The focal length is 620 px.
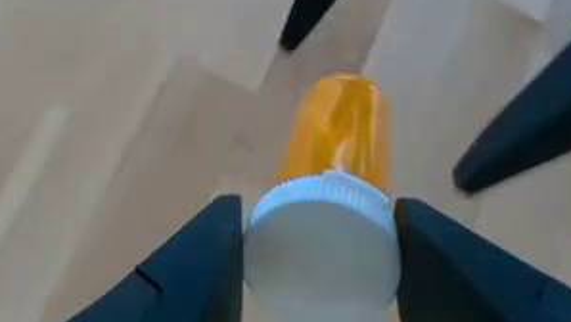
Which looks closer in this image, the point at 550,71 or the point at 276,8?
the point at 550,71

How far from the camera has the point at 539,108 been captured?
14.4cm

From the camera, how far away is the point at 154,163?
12.95 inches

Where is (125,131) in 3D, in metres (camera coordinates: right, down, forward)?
(-0.086, -0.016, 0.328)

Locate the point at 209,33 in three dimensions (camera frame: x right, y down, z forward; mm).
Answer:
(-43, -73, 349)

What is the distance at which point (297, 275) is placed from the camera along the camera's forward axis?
10.7 cm

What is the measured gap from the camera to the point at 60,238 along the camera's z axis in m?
0.310

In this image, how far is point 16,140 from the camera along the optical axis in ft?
1.029

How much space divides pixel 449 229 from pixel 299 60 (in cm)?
27.6

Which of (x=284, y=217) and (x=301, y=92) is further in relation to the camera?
(x=301, y=92)

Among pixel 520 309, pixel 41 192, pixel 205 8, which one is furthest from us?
pixel 205 8

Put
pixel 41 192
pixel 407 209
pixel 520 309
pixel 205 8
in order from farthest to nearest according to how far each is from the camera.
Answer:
pixel 205 8 → pixel 41 192 → pixel 407 209 → pixel 520 309

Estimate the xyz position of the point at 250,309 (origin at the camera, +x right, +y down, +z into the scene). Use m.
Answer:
(-0.019, 0.077, 0.327)

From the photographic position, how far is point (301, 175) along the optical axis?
4.95 inches

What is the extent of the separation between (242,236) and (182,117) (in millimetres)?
245

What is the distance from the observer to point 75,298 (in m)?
0.307

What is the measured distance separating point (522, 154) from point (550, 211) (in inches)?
10.18

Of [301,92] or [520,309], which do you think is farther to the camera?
[301,92]

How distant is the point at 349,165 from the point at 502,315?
0.206 ft

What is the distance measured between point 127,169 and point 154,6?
3.72 inches

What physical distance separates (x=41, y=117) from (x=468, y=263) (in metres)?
0.284

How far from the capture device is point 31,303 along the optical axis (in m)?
0.301

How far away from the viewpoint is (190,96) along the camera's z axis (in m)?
0.341
